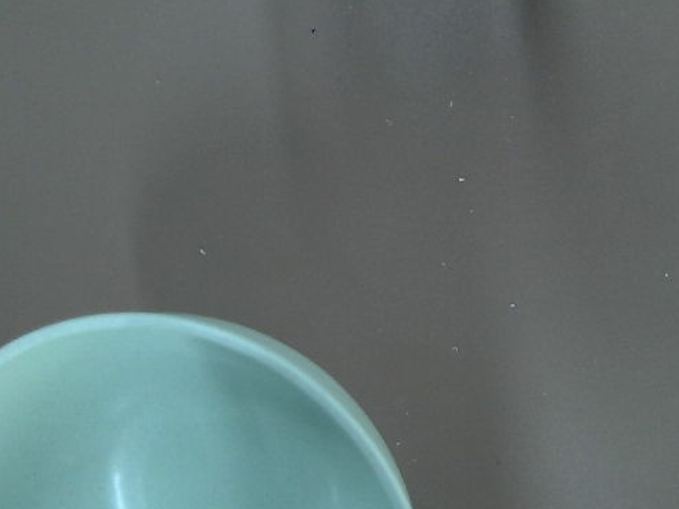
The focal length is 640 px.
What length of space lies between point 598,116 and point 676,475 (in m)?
0.166

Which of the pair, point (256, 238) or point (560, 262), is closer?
point (560, 262)

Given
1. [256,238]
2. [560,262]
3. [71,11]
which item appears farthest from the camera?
[71,11]

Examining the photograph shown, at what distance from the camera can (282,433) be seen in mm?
211

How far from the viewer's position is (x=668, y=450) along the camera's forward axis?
0.283m

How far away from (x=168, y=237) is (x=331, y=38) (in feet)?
0.426

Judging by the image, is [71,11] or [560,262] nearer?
[560,262]

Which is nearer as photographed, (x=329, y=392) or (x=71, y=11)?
(x=329, y=392)

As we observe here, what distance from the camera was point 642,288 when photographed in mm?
285

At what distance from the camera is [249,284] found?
0.323m

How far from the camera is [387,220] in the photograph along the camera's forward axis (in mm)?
309

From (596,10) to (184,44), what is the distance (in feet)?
0.663

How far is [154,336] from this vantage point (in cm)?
20.2

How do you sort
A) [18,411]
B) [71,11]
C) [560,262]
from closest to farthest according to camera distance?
1. [18,411]
2. [560,262]
3. [71,11]

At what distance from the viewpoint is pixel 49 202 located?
1.135ft

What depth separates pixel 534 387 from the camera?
29.4 centimetres

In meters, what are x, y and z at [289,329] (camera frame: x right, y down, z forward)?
(-0.025, 0.037, 0.319)

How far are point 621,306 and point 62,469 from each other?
23.4cm

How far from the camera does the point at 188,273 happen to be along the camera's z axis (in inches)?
12.98

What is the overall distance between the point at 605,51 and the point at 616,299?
0.373ft

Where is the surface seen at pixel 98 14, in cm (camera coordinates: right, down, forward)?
(-12.6, -12.6, 34.0)

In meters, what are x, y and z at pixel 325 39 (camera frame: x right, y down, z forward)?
(-0.007, -0.106, 0.315)
